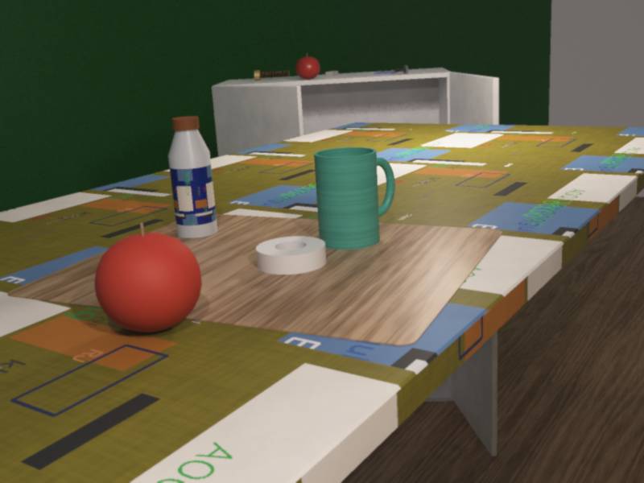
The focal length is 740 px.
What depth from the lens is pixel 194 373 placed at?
51.9 cm

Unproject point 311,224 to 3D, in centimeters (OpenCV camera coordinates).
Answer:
(-1.3, -2.1, 90.0)

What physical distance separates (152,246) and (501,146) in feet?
3.14

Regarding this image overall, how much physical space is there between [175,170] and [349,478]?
1.37 meters

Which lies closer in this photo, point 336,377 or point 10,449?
point 10,449

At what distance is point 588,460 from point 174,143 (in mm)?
1621

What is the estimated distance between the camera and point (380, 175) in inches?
46.50

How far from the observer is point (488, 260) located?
725 mm

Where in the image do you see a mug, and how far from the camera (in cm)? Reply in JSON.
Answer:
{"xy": [350, 196], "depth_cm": 77.0}

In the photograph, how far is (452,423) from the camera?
223.3cm

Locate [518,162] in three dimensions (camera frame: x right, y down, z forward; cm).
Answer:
(32.3, -13.1, 121.7)

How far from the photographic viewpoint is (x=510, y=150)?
1.33 metres

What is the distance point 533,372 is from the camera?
252.8cm

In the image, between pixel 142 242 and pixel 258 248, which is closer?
pixel 142 242

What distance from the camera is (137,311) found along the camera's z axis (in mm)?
560

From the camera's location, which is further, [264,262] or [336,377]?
[264,262]

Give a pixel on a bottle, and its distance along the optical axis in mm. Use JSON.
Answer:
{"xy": [191, 180], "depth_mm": 852}

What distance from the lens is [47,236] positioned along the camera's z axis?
924 millimetres
